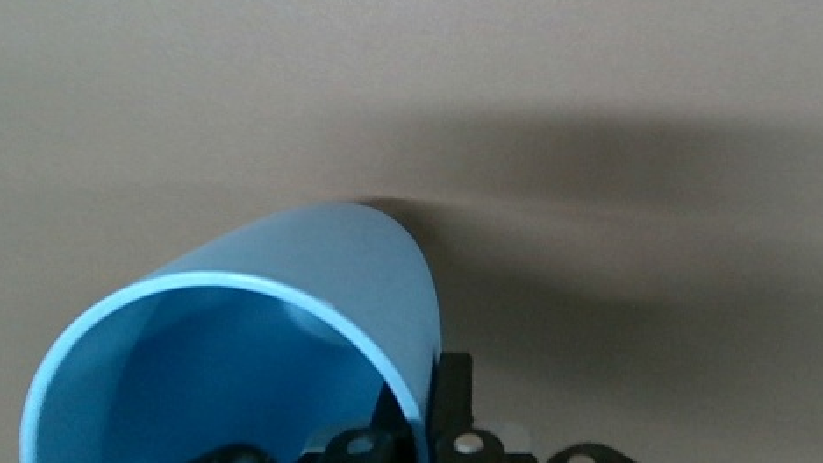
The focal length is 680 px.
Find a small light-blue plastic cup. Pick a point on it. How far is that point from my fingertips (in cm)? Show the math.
Where the fingertips would meet: at (429, 392), depth ~ 16.4 cm
Small light-blue plastic cup: at (265, 339), depth ~ 20.5 cm
Ahead = object depth - fingertip depth = 20.5 - 16.4 = 4.1 cm
Right of the fingertips ~ -5.2 cm
Down from the fingertips ~ -0.1 cm
Distance = sqrt(ahead**2 + right**2 + down**2) = sqrt(4.1**2 + (-5.2)**2 + (-0.1)**2) = 6.6 cm
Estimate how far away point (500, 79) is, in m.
0.23
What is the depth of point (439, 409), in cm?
13.3
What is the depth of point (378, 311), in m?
0.14
